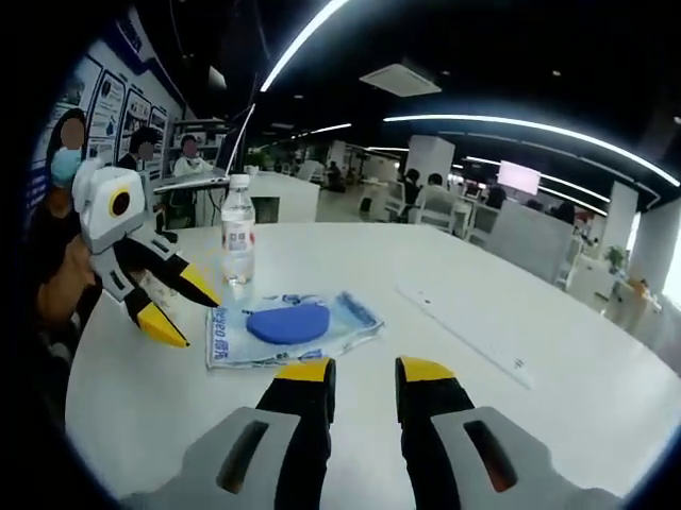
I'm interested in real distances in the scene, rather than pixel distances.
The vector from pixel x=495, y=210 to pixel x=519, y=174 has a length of 1.25 m.
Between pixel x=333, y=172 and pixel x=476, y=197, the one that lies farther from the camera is pixel x=333, y=172.
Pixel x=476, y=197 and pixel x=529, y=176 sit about 0.96 m from each other.
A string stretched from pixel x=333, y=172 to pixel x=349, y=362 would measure 5.50 m.
